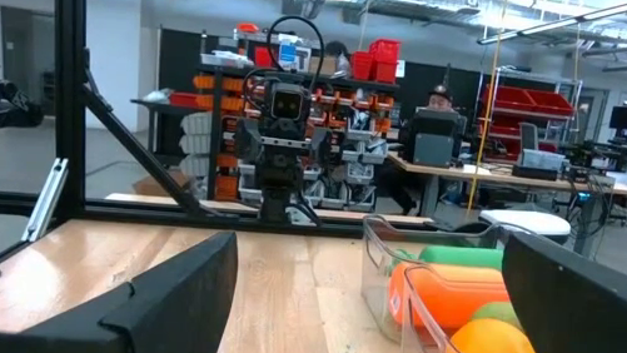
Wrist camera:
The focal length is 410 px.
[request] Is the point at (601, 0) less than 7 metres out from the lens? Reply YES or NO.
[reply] YES
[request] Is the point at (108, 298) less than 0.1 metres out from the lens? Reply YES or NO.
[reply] YES
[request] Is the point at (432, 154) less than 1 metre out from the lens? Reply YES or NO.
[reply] NO
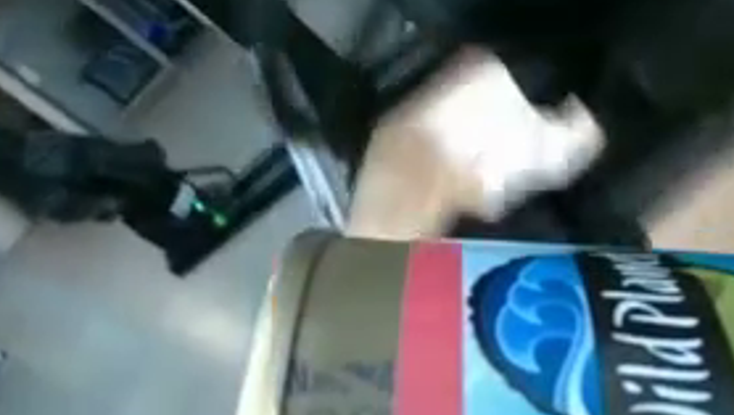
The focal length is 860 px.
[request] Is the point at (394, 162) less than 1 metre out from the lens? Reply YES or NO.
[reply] YES
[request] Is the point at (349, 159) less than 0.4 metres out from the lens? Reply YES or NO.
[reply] NO
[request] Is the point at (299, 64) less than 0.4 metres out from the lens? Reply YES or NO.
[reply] NO
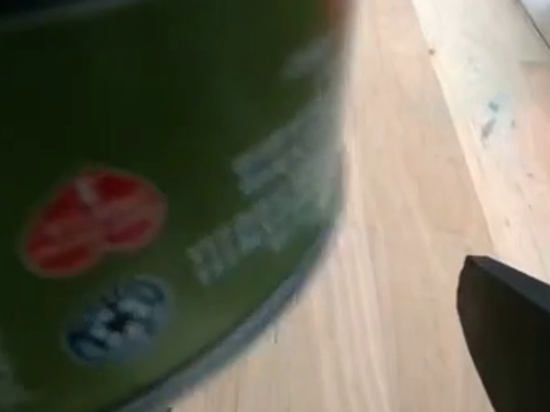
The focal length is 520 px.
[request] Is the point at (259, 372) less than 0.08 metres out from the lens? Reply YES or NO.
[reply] NO
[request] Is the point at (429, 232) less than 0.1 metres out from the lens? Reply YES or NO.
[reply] NO
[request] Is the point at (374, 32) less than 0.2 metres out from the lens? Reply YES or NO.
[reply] NO
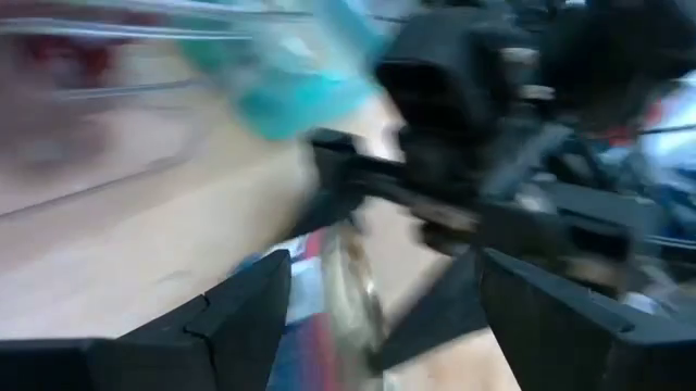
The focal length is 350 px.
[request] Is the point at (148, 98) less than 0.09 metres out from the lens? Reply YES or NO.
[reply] NO
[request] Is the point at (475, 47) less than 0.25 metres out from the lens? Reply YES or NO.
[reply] YES
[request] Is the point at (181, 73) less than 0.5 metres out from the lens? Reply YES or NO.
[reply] YES
